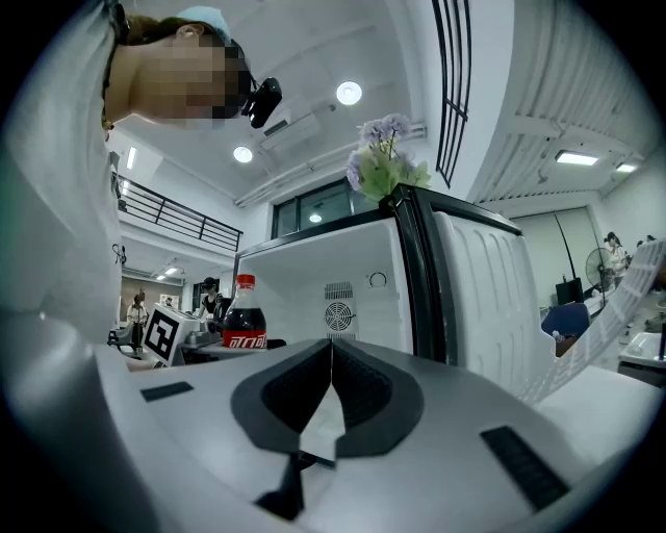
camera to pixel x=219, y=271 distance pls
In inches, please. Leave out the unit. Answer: 181.0
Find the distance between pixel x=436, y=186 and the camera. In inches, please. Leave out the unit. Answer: 108.5
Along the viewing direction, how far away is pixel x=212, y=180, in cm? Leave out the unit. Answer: 402.8
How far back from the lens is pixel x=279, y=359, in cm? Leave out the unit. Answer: 7.4
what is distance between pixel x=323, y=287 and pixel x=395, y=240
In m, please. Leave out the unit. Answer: 0.317
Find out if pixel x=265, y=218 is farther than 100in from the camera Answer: yes
